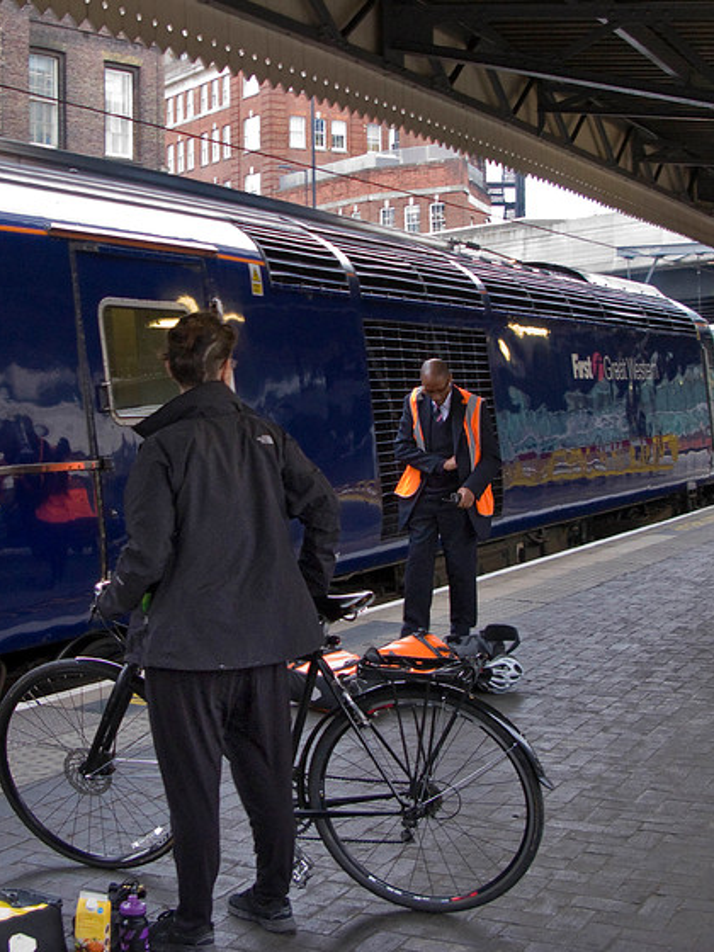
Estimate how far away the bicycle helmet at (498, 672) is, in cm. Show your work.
Edge pixels: (481, 674), (524, 674)
Real size ≈ 23.3 cm
Apparent size = 524 − 481 = 43 px
Focal length ≈ 1230 px
Distance = focal length × real size ÷ apparent size = 1230 × 23.3 ÷ 43 = 666.5 cm
